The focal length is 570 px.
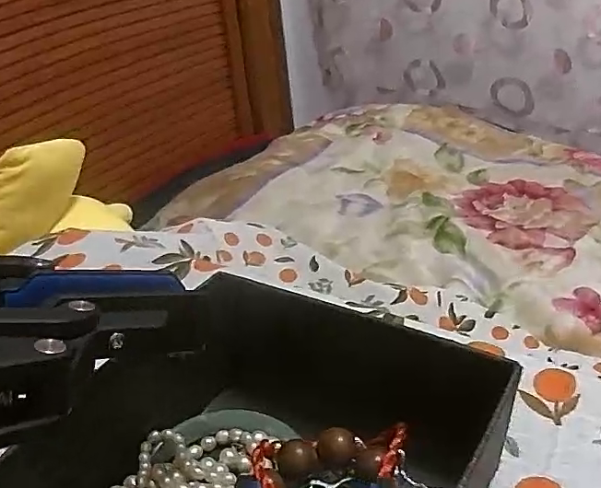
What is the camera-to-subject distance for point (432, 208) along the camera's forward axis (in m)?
1.005

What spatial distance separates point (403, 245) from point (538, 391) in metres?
0.673

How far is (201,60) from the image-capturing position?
3.848ft

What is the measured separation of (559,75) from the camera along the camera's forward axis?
1749mm

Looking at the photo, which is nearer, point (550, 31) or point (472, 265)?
point (472, 265)

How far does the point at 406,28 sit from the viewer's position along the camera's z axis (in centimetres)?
198.3

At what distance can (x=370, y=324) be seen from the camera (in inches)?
7.71

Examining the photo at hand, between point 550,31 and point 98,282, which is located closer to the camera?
point 98,282

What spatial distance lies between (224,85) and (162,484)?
116.0cm

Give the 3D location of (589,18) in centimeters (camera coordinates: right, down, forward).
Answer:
(92.4, -78.9, 160.2)

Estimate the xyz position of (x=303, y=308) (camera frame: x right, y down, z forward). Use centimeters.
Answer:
(0.1, 2.4, 21.2)

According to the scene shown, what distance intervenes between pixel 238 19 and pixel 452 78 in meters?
1.032

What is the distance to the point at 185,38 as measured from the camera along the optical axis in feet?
3.669

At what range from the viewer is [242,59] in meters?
1.266

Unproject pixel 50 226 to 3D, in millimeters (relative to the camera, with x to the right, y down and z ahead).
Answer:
(-281, -28, 600)

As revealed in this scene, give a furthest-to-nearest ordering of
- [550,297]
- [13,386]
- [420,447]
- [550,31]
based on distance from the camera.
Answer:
[550,31]
[550,297]
[420,447]
[13,386]

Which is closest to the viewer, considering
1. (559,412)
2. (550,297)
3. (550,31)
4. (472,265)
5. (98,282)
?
(98,282)

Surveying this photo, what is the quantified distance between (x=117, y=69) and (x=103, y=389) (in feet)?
3.047

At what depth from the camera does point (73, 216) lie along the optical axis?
24.70 inches

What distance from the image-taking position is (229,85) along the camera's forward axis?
1265mm

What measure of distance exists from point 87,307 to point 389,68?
2119 millimetres

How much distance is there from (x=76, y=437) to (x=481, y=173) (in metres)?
1.083

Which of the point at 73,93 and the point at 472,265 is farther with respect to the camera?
the point at 73,93
